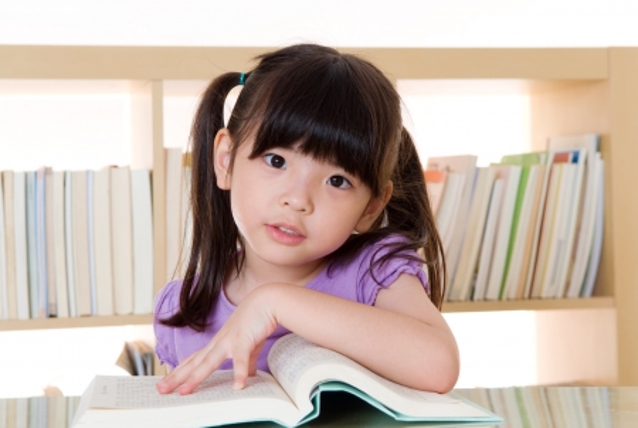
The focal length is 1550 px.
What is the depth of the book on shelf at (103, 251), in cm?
209.8
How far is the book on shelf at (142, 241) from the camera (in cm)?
210.6
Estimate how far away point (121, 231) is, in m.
2.105
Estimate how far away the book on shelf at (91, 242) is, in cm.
209.7
